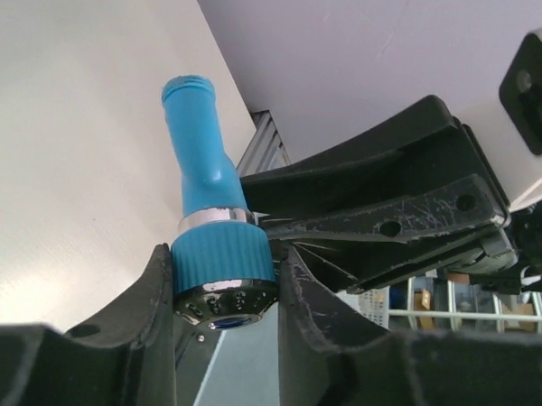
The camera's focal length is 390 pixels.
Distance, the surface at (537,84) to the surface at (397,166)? As the crow flies, the surface at (537,84) to the surface at (397,166) is 0.065 metres.
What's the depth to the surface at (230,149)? The range from the camera to the surface at (230,149) is 0.631 metres.
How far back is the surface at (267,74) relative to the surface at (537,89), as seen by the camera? Relative to the camera, the surface at (267,74) is deeper than the surface at (537,89) by 0.544 metres.
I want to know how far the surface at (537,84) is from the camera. From the lens, the surface at (537,84) is about 0.171 metres away.
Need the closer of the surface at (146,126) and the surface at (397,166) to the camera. From the camera's viewpoint, the closer of the surface at (146,126) and the surface at (397,166) is the surface at (397,166).
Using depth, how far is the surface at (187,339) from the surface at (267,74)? Going straight from the surface at (187,339) to the surface at (267,74) covers 0.482 metres.
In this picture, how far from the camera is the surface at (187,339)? Relative to the camera, the surface at (187,339) sits at a depth of 0.482 metres.
